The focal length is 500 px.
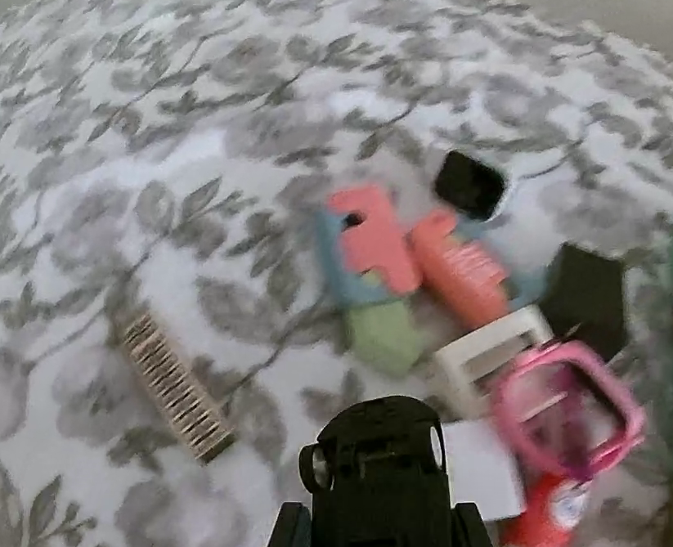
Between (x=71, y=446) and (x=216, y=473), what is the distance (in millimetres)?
82

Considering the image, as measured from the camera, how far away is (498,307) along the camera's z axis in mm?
228

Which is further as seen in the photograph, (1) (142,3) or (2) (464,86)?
(1) (142,3)

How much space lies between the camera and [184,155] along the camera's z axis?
1.028ft

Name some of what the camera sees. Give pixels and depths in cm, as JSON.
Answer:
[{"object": "floral bedspread", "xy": [9, 237], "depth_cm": 30.1}]

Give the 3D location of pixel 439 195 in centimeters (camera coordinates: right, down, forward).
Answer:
(5.4, -4.3, 26.7)

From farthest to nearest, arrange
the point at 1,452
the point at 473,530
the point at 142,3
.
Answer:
the point at 142,3, the point at 1,452, the point at 473,530

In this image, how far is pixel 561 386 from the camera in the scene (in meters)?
0.189

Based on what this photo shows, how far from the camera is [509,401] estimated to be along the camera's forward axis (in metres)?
0.183

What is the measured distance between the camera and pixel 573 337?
22.2cm

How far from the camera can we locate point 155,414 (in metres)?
0.228

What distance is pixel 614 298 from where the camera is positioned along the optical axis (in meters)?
0.222

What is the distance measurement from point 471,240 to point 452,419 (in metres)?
0.092

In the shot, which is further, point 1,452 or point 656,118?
point 656,118

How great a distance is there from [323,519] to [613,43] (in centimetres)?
49.9

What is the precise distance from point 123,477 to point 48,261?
153 millimetres

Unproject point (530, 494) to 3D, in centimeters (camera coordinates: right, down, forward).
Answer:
(8.2, 9.1, 18.6)

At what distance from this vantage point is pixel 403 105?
336 millimetres
